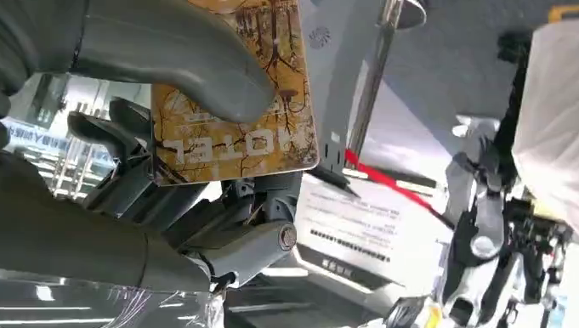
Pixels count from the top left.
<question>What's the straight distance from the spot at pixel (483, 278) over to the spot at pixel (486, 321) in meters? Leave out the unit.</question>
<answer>0.23</answer>
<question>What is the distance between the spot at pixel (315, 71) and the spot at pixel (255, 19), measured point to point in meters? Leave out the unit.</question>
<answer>1.27</answer>
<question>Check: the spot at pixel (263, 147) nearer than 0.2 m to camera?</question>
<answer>Yes</answer>
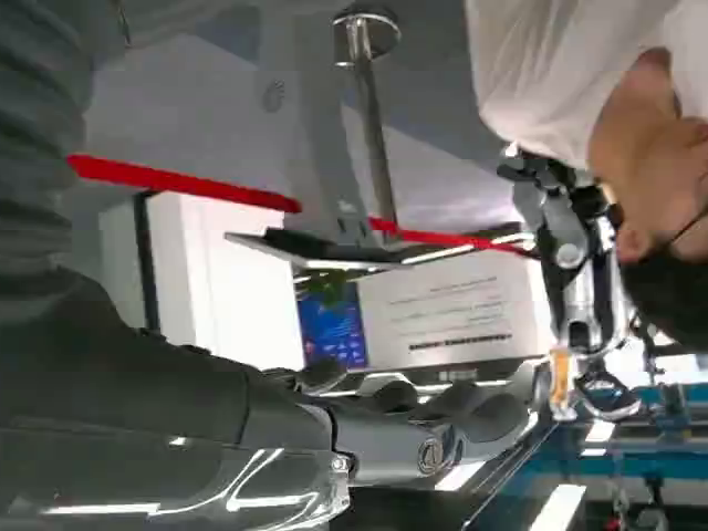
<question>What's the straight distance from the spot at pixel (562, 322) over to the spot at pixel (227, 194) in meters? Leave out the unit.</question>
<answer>1.16</answer>
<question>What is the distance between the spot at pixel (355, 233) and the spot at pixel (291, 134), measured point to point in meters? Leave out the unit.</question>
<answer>0.33</answer>
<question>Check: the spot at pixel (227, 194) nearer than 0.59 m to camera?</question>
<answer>No</answer>
